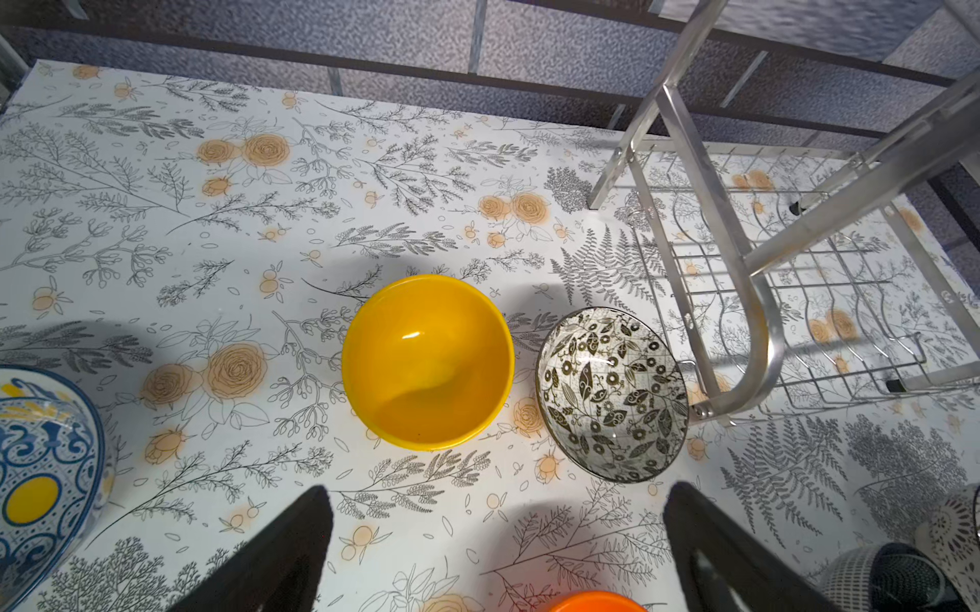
Query: What is the forward (approach-axis) distance from the jaw tips to the yellow bowl at (426, 360)? Tell me briefly.
Result: Around 15.9 centimeters to go.
Query: would 20 centimeters of forward travel leave the gripper short of the black-flowered bowl at (611, 394)
(yes/no)
Result: no
Query: What's the lateral misalignment of the black-flowered bowl at (611, 394) relative to the jaws? Tell me briefly.
Result: Should be 9.9 centimeters right.
Query: left or right of the gripper, the yellow bowl at (426, 360)? Tell me briefly.
Result: From what I can see, left.
